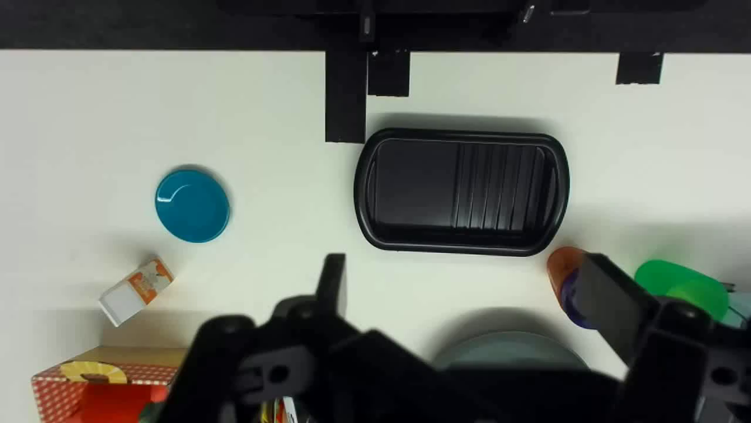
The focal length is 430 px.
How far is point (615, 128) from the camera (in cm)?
51.5
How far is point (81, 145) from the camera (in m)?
0.557
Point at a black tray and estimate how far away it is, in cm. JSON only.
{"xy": [416, 185], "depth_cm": 54.6}
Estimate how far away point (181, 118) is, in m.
0.540
